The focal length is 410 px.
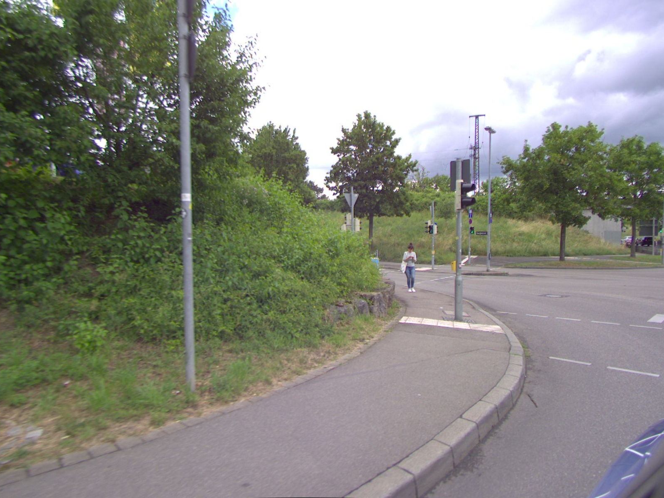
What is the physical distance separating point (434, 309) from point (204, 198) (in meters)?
5.90

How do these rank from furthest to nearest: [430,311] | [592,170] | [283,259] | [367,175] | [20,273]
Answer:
[367,175], [592,170], [430,311], [283,259], [20,273]

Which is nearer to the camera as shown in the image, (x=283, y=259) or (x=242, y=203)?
(x=283, y=259)

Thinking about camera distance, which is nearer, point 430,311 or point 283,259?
point 283,259

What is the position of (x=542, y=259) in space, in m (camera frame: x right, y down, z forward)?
(15.72, 0.75, 31.91)

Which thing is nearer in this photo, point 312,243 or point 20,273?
point 20,273

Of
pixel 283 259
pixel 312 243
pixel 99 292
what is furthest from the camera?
pixel 312 243

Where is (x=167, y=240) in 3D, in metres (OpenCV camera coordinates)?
(-2.43, -0.13, 5.93)

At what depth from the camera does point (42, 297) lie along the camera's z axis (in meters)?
4.25

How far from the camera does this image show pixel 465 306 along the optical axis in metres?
10.9

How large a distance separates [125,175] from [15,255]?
189 cm

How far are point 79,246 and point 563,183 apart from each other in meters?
34.2

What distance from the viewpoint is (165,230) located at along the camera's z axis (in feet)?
18.1

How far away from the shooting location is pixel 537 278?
2023 centimetres

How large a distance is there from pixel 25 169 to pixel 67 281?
185cm

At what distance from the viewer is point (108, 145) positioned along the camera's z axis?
17.6 ft

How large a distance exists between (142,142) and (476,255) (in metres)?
30.6

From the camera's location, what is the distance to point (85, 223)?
561 cm

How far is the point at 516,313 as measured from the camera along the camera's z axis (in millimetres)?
10124

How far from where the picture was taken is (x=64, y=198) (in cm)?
518

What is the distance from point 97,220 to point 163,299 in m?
2.22

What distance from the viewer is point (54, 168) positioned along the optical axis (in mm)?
7482

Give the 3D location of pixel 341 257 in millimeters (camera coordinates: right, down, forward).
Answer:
(176, 166, 8272)
